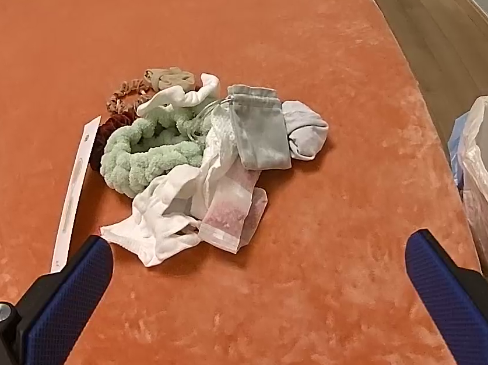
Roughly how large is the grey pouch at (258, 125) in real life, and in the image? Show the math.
Actual span ≈ 9.3 cm
Endpoints: (251, 87), (267, 169)
Span in pixels = √((267 - 251)² + (169 - 87)²) = 84 px
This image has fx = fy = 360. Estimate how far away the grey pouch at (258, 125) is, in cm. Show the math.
Depth = focal length × actual span / span in pixels = 360 × 9.3 / 84 = 39.9 cm
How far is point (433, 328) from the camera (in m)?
0.266
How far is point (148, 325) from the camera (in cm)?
30.0
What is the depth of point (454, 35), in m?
1.392
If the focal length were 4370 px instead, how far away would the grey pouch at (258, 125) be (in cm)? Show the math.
Depth = focal length × actual span / span in pixels = 4370 × 9.3 / 84 = 483.8 cm
